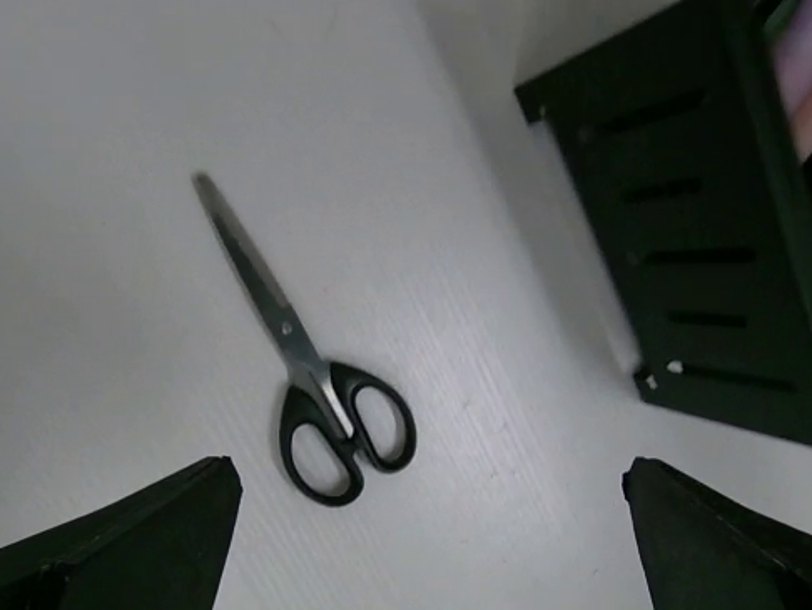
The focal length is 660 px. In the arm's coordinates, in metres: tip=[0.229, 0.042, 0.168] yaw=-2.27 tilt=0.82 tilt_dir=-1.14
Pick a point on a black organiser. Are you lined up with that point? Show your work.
Black organiser: pixel (799, 298)
Going straight down, the gripper lands at: (297, 382)
Gap right in the image ≈ 0.164 m
Gap up in the image ≈ 0.036 m
Image right, in the arm's axes = (cos(yaw), sin(yaw)) = (cos(-2.27), sin(-2.27)) = (-0.644, -0.765)
Image up, in the arm's axes = (-sin(yaw), cos(yaw)) = (0.765, -0.644)
Move = gap right × image right + gap up × image up = 0.164 × (-0.644, -0.765) + 0.036 × (0.765, -0.644) = (-0.078, -0.149) m
Target = tip + move = (0.229, 0.042) + (-0.078, -0.149) = (0.151, -0.107) m
Distance to move = √((-0.078)² + (-0.149)²) = 0.168 m
Lined up (within 0.02 m)? 0.168 ≥ 0.02, so no
